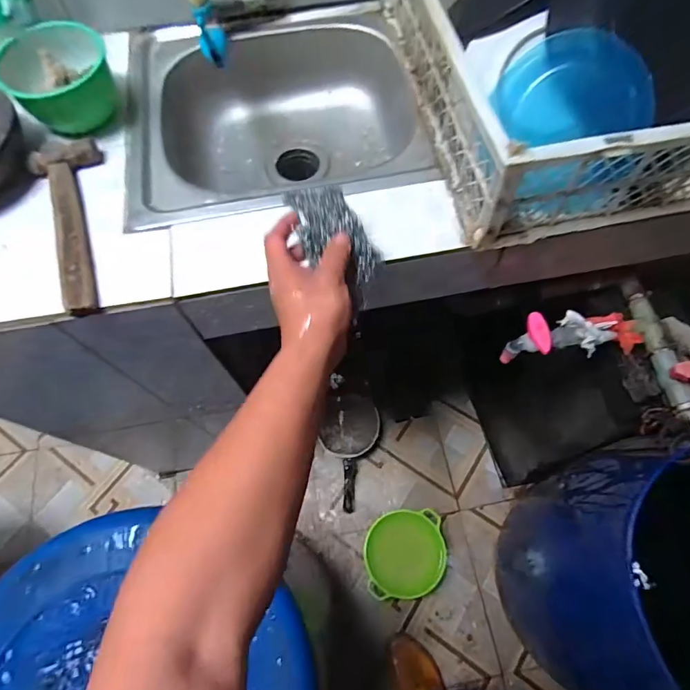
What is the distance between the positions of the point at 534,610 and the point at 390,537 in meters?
0.44

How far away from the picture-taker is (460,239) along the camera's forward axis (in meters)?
0.52

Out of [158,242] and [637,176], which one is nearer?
[637,176]

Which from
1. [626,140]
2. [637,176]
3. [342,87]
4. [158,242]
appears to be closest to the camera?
[626,140]

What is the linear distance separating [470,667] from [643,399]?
0.87 metres

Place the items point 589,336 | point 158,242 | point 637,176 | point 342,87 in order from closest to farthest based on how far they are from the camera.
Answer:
point 637,176
point 158,242
point 589,336
point 342,87

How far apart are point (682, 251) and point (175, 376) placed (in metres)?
0.81

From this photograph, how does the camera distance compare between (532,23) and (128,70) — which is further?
(128,70)

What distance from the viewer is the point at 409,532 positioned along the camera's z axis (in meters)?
1.14

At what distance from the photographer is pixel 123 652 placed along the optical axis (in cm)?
23.3

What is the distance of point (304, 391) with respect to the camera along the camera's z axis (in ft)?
1.11

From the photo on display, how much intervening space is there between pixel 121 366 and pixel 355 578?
2.889 feet

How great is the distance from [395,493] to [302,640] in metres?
0.69

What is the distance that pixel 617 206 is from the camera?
0.51 m

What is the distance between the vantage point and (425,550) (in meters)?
1.12

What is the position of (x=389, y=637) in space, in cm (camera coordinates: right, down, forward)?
(11.6, 76.8, 110.7)

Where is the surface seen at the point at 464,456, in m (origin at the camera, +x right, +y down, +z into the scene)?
(0.366, 0.341, 1.309)

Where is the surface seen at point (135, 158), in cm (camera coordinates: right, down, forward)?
(-28.0, -24.9, 60.7)

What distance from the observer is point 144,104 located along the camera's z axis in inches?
25.70

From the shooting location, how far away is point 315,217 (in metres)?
0.43

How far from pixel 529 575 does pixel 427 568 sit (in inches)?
15.96

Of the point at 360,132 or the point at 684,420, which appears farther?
the point at 360,132

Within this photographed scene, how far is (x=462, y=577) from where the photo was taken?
117.0cm
